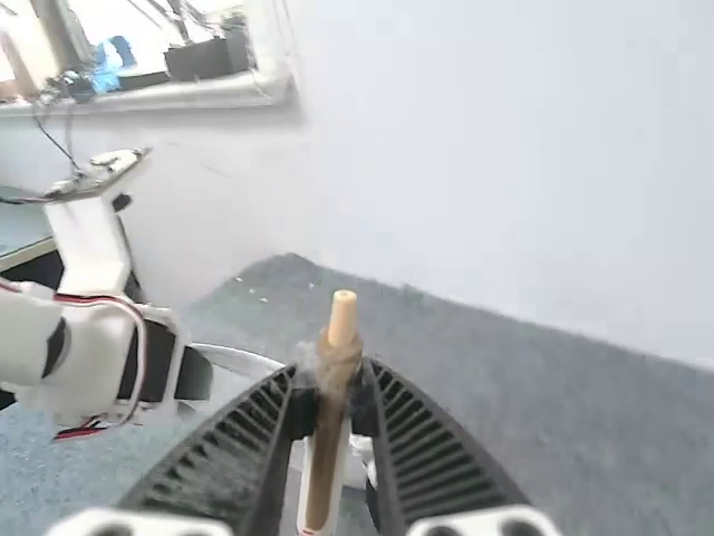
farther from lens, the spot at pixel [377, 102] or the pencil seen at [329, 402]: The spot at pixel [377, 102]
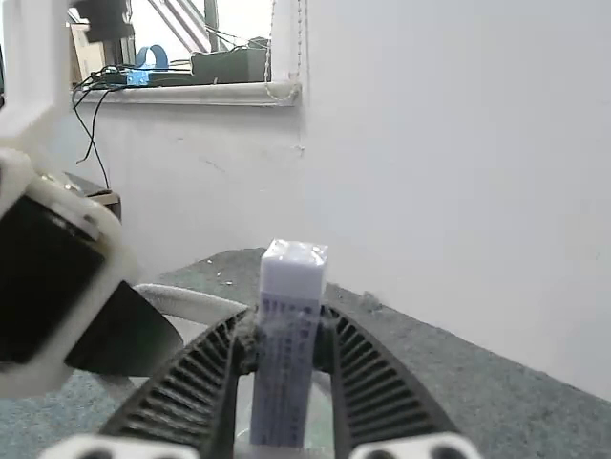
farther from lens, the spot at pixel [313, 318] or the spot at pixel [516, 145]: The spot at pixel [516, 145]
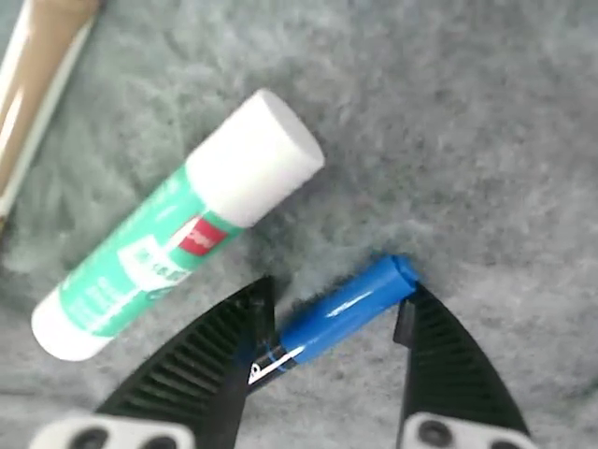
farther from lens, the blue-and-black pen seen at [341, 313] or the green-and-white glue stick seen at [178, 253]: The blue-and-black pen
